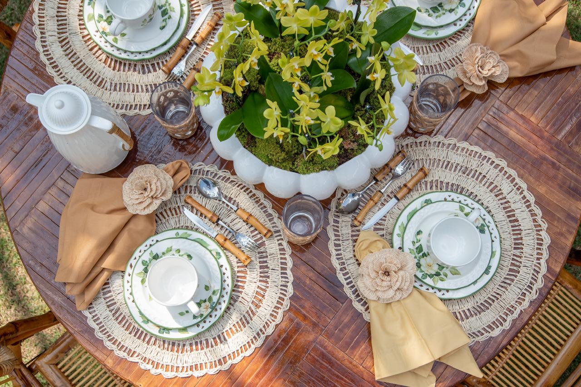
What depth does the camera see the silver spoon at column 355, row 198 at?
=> Depth: 40.6 inches.
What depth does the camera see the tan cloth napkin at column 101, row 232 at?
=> Depth: 39.1 inches.
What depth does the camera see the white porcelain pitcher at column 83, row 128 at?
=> Depth: 36.2 inches.
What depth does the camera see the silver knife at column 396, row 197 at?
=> Depth: 41.0 inches.
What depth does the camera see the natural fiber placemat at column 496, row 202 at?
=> Depth: 41.4 inches.
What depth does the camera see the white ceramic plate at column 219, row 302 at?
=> Depth: 39.5 inches.
